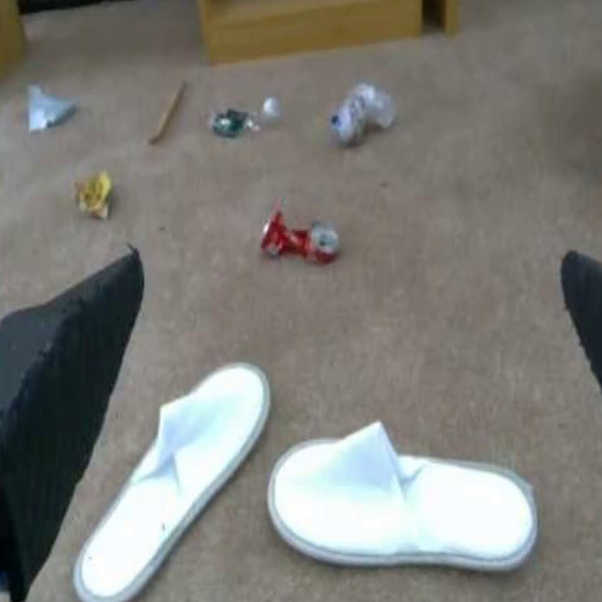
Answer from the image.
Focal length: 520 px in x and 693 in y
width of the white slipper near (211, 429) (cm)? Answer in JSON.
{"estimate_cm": 9.0}
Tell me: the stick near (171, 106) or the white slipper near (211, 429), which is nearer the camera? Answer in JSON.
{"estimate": "white slipper"}
